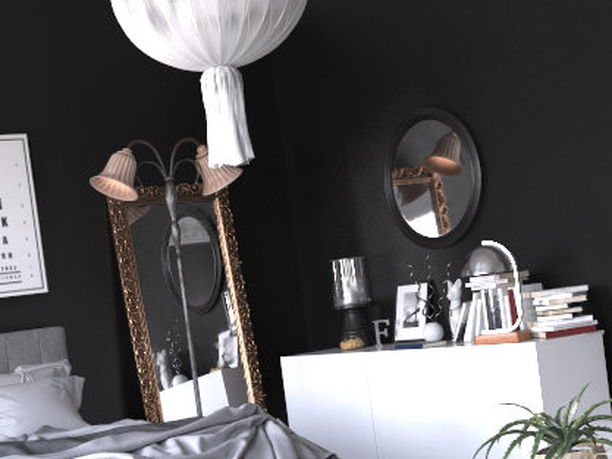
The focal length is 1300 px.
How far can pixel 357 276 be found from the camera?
29.6 feet

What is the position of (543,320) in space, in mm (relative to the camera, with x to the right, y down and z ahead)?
(1350, 520, 7419)

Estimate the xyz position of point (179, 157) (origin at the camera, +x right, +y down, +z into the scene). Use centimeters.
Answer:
(-90, -51, 936)

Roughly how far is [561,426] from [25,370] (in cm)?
498

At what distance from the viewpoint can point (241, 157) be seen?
16.8ft

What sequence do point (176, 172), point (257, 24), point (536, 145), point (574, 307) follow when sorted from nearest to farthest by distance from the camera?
1. point (257, 24)
2. point (574, 307)
3. point (536, 145)
4. point (176, 172)

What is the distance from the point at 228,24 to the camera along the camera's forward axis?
16.2ft

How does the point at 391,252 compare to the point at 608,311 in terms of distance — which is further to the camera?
the point at 391,252

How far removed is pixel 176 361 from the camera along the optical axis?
8987 mm

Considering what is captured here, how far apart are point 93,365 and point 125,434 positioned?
248cm

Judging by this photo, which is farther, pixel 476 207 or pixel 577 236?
pixel 476 207

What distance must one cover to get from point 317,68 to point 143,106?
130cm

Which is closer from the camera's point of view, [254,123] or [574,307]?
[574,307]

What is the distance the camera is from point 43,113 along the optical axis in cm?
875

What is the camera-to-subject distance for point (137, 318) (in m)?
8.84

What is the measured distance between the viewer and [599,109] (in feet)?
24.6

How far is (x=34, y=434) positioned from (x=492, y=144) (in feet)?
11.0

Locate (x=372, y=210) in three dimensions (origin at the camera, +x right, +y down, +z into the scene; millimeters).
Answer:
(459, -128, 9152)

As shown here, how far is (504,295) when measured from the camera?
774 centimetres

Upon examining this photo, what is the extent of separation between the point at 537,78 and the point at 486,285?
4.13 feet

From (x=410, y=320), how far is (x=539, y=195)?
54.6 inches

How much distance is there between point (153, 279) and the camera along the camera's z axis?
9017 mm

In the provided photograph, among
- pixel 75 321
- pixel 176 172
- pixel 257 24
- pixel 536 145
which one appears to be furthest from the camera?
pixel 176 172
